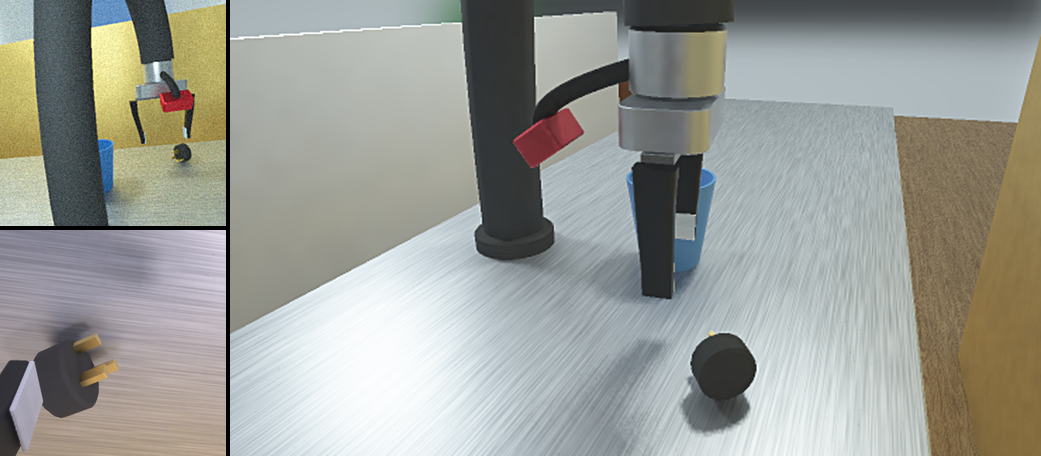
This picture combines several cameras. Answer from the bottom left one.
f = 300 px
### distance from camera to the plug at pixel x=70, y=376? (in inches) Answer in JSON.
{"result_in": 6.6}

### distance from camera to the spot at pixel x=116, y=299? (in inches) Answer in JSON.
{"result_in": 7.0}

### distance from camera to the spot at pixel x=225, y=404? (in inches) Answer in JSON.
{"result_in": 8.9}

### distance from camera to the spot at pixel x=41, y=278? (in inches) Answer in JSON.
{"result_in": 6.7}

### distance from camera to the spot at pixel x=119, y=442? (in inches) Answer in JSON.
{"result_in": 10.1}

